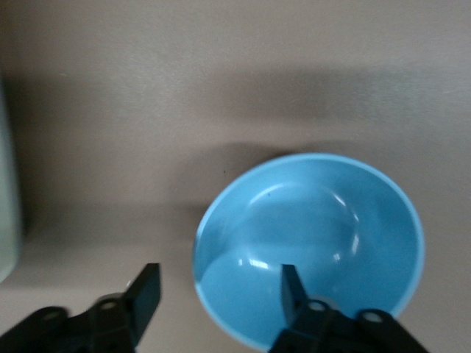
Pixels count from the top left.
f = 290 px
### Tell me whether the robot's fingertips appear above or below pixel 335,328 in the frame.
above

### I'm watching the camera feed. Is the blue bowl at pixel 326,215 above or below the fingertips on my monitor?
above

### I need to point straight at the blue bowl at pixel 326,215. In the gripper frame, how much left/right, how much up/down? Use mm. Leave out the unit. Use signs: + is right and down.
75, -33

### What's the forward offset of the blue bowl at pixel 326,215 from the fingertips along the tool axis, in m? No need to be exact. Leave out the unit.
0.05

